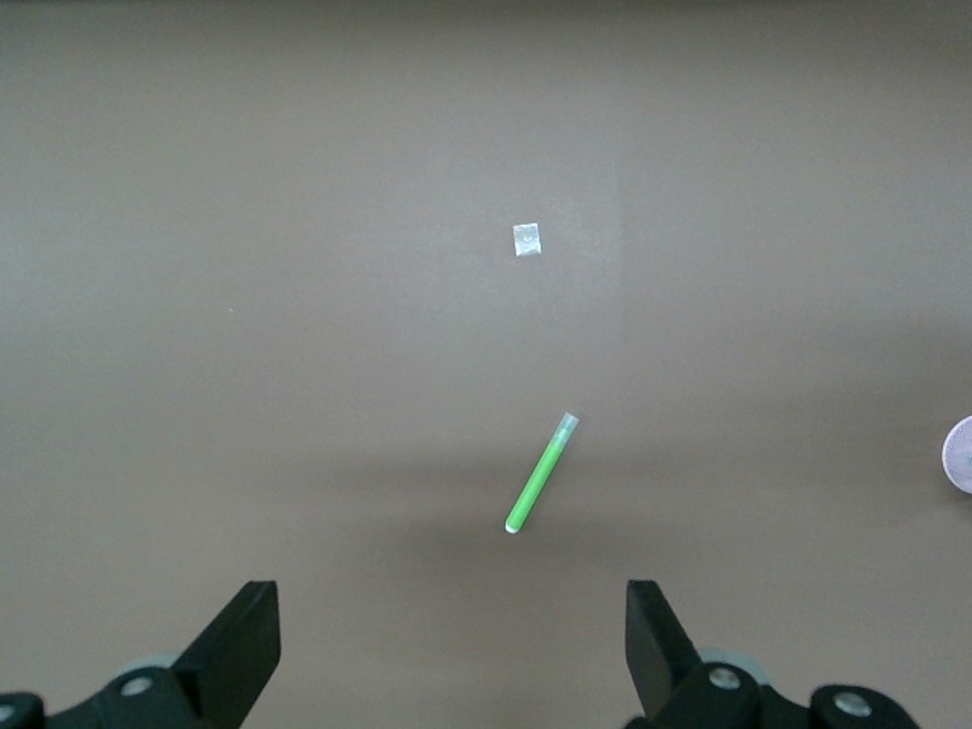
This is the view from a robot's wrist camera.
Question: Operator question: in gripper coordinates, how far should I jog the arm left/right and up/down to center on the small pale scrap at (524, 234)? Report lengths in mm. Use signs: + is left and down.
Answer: [-42, -157]

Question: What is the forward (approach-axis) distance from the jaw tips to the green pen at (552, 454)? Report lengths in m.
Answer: 0.401

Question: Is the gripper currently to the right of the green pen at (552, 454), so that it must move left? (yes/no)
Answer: no

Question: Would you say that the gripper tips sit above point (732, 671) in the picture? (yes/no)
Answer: yes

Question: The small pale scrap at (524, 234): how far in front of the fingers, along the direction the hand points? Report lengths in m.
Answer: 0.417

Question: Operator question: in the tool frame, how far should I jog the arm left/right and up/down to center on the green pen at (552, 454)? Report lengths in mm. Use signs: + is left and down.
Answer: [-69, 54]

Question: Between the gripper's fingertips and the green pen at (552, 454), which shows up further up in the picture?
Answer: the green pen at (552, 454)

